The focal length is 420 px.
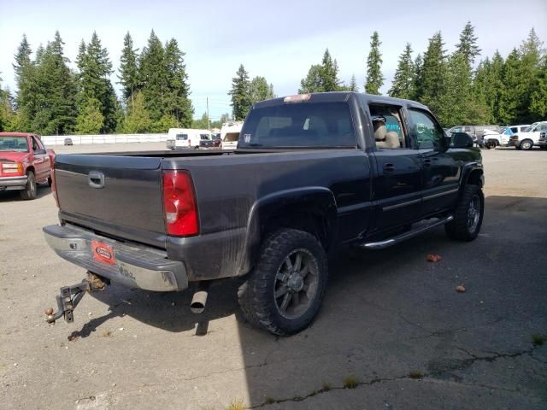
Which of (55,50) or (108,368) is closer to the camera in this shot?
(108,368)

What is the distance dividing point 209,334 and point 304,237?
115 centimetres

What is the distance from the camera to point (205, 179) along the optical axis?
2.70 meters

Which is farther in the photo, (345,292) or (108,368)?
(345,292)

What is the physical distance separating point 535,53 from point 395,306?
62.7 meters

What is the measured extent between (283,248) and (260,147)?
1937mm

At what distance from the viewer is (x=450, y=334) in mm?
3400

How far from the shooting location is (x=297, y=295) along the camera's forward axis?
3.51 metres

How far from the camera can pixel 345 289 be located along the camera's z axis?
4.42m

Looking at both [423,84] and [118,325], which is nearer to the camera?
[118,325]

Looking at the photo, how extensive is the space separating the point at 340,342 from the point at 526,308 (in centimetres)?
190

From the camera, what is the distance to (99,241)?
3.14 metres

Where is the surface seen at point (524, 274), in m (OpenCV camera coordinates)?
(2.86, 0.79, 4.77)

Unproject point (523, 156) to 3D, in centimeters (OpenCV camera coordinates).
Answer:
(1444, -279, 2417)

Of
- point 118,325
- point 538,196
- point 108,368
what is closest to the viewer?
point 108,368

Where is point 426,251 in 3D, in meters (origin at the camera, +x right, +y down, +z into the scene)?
(2.10, 0.64, 5.73)

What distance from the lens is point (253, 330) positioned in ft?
11.6

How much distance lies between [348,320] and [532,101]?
57.7 m

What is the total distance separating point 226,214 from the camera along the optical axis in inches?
110

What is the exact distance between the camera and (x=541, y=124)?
3016cm

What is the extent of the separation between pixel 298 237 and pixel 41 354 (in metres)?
2.17

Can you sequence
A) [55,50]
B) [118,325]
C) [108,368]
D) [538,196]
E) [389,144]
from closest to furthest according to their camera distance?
[108,368], [118,325], [389,144], [538,196], [55,50]

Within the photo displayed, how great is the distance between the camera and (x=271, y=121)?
4812mm
